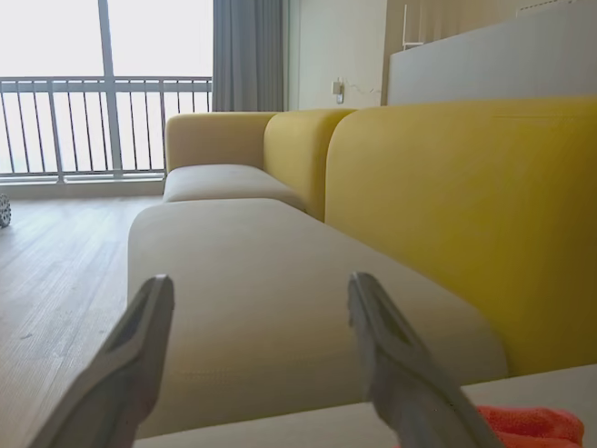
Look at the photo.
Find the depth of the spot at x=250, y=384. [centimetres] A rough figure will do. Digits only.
59
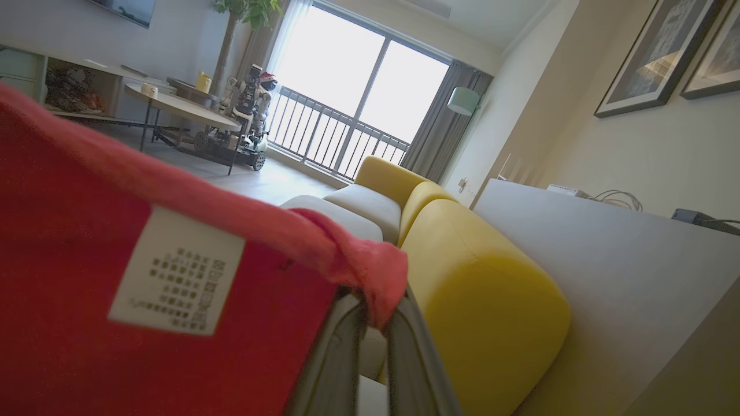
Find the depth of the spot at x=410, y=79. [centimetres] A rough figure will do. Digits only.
325
